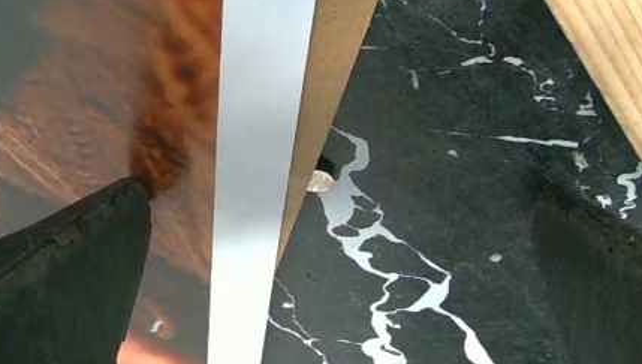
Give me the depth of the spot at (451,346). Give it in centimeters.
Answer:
The spot at (451,346) sits 20.0 cm from the camera.
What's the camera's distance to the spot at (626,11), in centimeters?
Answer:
The range from the camera to the spot at (626,11) is 9.4 cm.
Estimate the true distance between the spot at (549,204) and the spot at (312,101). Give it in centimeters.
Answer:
The estimated distance from the spot at (312,101) to the spot at (549,204) is 5.5 cm.
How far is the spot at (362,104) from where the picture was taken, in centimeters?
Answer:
Measured from the camera, the spot at (362,104) is 13.4 cm away.
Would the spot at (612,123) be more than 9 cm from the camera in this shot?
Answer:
Yes.
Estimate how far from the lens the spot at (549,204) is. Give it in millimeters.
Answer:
The spot at (549,204) is at a depth of 137 mm.
